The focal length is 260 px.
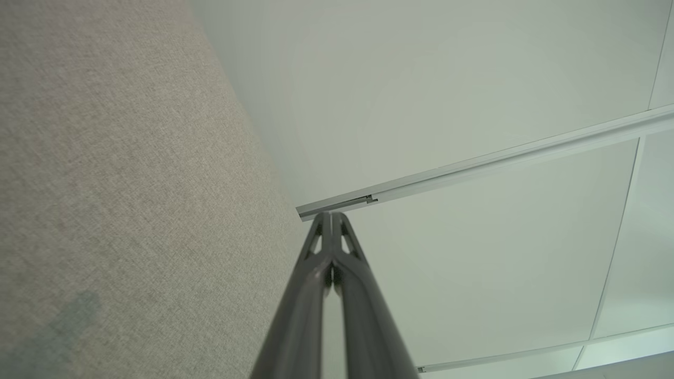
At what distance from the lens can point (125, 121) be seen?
0.571ft

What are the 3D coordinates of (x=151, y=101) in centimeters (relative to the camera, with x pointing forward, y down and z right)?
(20.3, -8.0, -14.8)

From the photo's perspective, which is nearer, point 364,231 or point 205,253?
point 205,253

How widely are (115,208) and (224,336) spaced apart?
12.7cm

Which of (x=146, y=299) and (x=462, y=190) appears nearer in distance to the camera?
(x=146, y=299)

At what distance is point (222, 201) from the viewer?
0.253 m

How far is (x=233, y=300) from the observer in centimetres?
22.8

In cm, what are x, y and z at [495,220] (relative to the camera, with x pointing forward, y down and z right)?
(79.6, 6.1, 49.6)

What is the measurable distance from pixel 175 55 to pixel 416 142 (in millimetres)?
568

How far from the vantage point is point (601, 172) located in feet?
2.252

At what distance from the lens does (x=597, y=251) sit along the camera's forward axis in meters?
0.817

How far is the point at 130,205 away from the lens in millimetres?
162

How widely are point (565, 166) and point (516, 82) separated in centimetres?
29.7

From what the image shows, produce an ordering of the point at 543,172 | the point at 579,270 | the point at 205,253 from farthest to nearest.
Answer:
the point at 579,270 > the point at 543,172 > the point at 205,253

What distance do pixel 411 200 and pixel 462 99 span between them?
30.7 centimetres

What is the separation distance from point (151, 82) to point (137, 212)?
0.117m

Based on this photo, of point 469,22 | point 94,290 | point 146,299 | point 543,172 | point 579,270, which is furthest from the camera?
point 579,270

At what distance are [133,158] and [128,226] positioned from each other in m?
0.049

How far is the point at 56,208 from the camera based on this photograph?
12.4cm

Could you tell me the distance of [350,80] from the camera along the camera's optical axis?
0.608 metres

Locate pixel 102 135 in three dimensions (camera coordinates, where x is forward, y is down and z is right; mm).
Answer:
(156, -42, -146)

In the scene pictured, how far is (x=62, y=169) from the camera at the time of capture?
0.428ft

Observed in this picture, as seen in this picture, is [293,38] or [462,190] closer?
[293,38]
